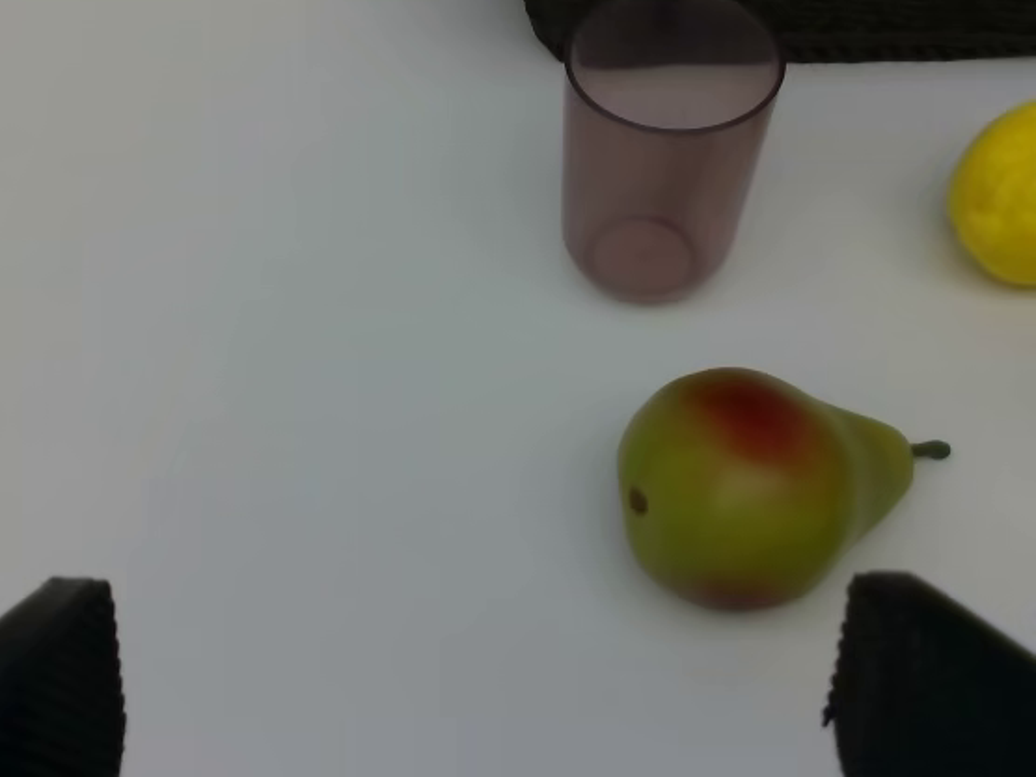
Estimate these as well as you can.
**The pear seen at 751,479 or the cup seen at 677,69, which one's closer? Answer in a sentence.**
Measured from the camera, the closer of the cup seen at 677,69 and the pear seen at 751,479 is the pear.

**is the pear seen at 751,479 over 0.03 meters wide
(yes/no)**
yes

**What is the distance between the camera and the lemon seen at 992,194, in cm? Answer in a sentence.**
The distance between the lens and the lemon seen at 992,194 is 34.9 centimeters.

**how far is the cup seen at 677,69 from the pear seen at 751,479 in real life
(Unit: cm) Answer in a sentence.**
Measured point to point, the pear seen at 751,479 and the cup seen at 677,69 are 13.3 centimeters apart.

